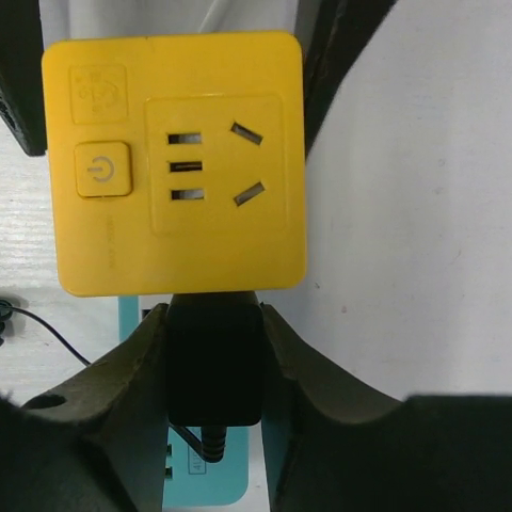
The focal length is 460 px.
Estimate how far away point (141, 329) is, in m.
0.118
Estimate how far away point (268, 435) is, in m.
0.108
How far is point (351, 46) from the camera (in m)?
0.119
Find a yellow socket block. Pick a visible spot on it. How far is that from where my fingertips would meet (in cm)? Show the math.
Where the fingertips would meet: at (216, 315), depth ≈ 14.9 cm
Yellow socket block: at (174, 107), depth ≈ 9.9 cm
Ahead = object depth − fingertip depth = 9.9 − 14.9 = -5.0 cm
Right of the fingertips ≈ -0.9 cm
Down from the fingertips ≈ -5.1 cm
Straight-line distance = √(ahead² + right² + down²) = √((-5.0)² + (-0.9)² + (-5.1)²) = 7.2 cm
